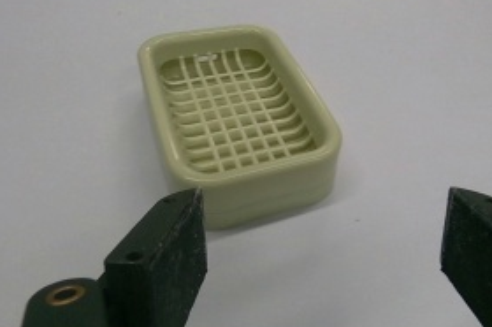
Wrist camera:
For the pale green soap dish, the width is 8.4 cm.
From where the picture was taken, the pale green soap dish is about 20.8 cm away.
